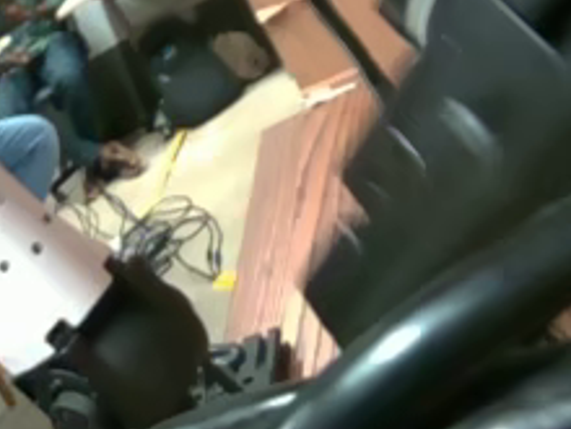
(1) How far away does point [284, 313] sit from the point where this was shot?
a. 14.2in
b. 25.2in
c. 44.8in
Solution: b.
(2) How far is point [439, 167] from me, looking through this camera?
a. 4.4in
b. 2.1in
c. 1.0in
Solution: a.
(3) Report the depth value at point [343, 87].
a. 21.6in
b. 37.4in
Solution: b.
